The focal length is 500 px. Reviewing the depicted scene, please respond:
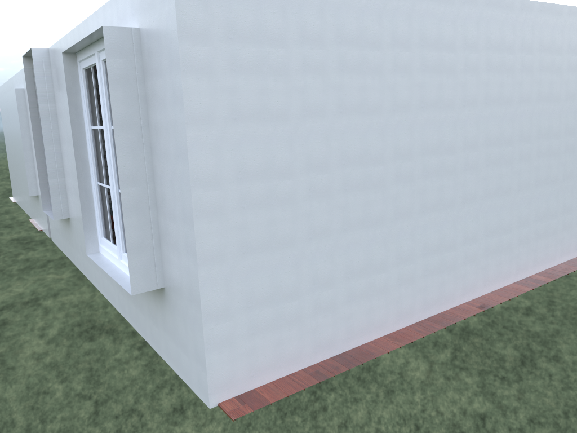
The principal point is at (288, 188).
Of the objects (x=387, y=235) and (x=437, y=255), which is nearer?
(x=387, y=235)

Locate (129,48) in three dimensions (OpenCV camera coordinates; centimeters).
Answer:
(-116, -101, 362)

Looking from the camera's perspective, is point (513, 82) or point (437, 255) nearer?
point (437, 255)

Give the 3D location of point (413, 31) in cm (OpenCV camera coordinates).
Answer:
(106, -133, 425)

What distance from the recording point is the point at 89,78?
16.0 ft

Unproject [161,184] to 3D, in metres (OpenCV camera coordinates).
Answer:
(-0.94, -0.03, 3.69)

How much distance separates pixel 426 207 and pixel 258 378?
212cm

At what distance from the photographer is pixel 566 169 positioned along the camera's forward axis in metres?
5.90

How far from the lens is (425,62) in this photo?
437 cm

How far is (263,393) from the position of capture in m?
3.62

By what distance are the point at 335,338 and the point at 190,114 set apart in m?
2.18

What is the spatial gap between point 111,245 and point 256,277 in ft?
6.03

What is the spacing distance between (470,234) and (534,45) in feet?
7.01

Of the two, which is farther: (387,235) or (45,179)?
(45,179)

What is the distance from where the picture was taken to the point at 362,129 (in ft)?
13.2

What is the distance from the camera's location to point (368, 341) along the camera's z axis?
431 centimetres

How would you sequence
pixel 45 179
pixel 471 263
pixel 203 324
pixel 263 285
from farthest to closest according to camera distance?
pixel 45 179 > pixel 471 263 > pixel 263 285 > pixel 203 324

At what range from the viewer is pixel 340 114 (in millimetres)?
3886

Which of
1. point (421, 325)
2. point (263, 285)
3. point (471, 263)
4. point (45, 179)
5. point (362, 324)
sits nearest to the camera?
point (263, 285)

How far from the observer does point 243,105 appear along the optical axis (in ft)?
11.2

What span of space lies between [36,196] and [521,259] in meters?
8.51

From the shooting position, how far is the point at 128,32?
11.8ft

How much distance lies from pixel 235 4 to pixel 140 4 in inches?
30.5
